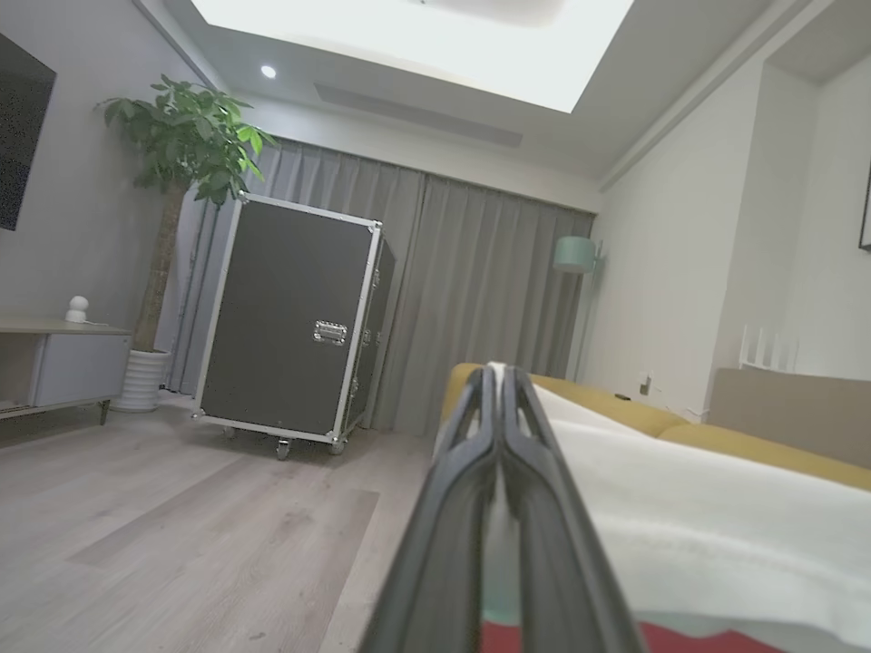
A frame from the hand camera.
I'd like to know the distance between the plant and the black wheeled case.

I'd say 4.3 ft.

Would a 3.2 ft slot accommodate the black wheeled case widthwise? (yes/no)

Yes

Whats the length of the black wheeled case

3.8 ft end to end.

